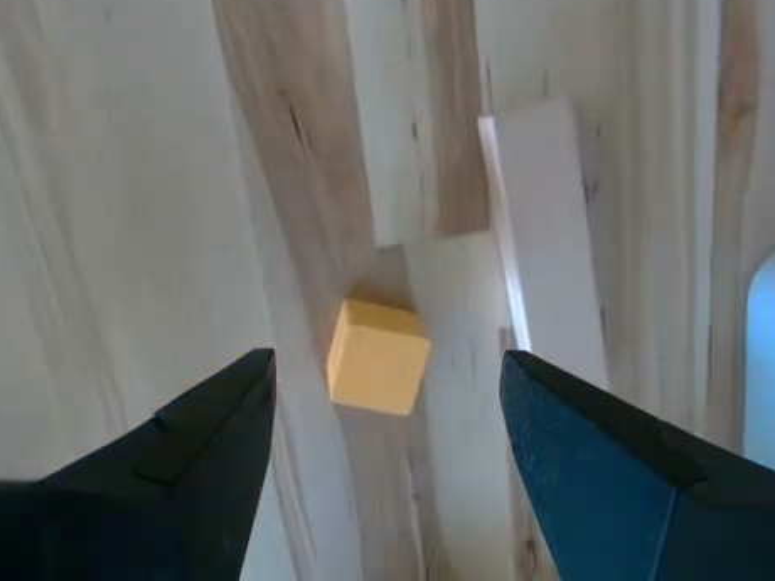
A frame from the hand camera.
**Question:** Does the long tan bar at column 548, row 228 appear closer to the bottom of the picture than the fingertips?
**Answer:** No

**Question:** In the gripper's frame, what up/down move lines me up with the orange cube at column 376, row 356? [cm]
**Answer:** 3.4 cm down

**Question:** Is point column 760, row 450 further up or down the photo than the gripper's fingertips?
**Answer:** Down

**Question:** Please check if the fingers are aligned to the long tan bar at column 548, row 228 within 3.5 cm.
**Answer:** No

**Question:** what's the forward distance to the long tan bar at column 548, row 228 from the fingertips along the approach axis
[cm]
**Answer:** 10.1 cm

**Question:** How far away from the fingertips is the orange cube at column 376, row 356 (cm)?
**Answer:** 8.1 cm

